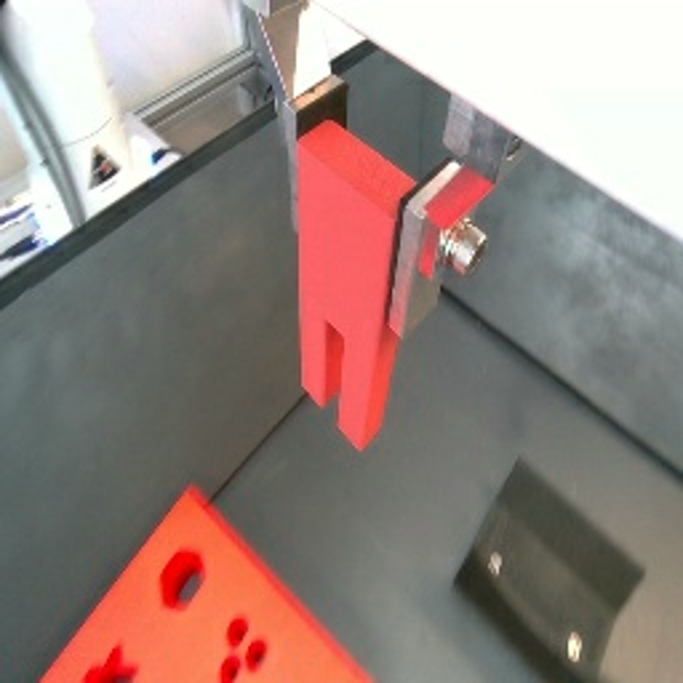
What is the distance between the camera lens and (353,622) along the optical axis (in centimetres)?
36.6

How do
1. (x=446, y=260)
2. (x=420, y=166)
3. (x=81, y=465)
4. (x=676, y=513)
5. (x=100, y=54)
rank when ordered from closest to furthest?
1. (x=446, y=260)
2. (x=81, y=465)
3. (x=676, y=513)
4. (x=100, y=54)
5. (x=420, y=166)

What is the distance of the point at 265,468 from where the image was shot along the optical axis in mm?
436

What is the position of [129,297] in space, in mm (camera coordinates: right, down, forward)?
(-183, -32, 372)

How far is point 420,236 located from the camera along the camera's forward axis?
108mm

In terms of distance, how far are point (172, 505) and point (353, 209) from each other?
34.3cm

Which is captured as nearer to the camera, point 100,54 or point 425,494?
point 425,494

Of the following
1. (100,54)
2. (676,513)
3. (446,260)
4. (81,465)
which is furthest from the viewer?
(100,54)

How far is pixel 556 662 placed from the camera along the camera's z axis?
0.314 metres

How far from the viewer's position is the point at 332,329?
0.172m

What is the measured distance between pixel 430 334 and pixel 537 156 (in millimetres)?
203

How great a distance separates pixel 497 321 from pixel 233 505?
34.5 centimetres

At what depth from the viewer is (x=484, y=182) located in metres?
0.104

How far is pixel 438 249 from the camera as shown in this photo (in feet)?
0.350

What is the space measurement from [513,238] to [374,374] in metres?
0.416

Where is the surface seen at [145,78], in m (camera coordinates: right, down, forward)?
(-0.383, -0.407, 0.844)

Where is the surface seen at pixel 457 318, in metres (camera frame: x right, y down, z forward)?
(0.158, -0.025, 0.532)

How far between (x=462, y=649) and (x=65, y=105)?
0.557 meters

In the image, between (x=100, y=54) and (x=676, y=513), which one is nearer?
(x=676, y=513)

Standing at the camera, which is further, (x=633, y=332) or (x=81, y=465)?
(x=633, y=332)

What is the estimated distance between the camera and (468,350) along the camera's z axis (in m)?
0.508

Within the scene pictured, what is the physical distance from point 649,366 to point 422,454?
0.249 metres

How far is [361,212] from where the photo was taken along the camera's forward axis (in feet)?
0.395
